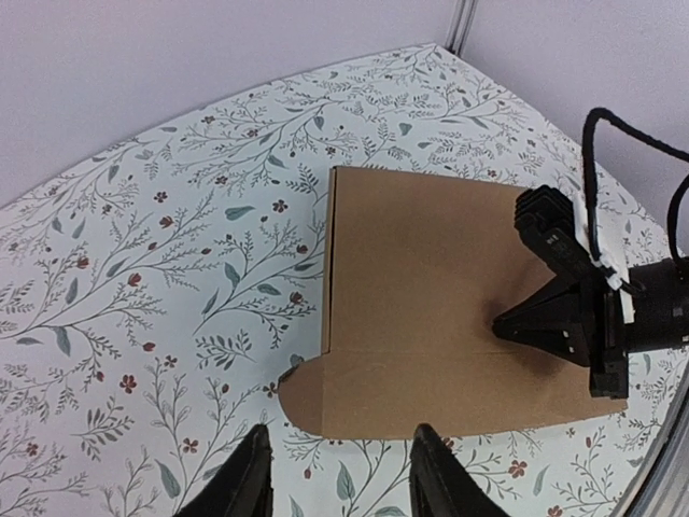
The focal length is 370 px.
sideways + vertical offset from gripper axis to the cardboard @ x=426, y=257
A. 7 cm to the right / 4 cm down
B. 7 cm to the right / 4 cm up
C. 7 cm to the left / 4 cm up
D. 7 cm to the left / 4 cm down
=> A.
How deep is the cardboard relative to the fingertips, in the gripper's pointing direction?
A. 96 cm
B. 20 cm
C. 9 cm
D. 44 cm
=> B.
